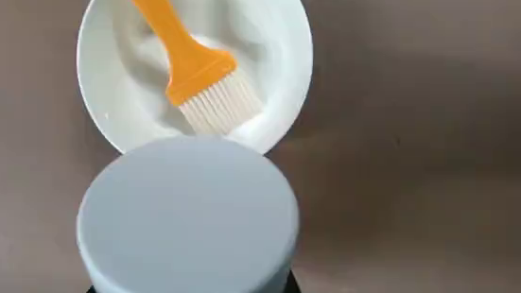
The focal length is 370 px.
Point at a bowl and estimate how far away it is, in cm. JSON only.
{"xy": [234, 0], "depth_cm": 19.4}
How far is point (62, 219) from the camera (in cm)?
24.2
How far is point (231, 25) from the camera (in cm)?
20.4
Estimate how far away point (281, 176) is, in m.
0.103
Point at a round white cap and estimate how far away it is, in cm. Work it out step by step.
Location: (187, 220)
Edge pixels: (88, 271), (290, 190)
Apparent span = sqrt((290 - 88)**2 + (271 - 190)**2) = 218 px
Actual span ~ 5.5 cm
Depth = focal length * actual span / apparent span = 370 * 5.5 / 218 = 9.3 cm
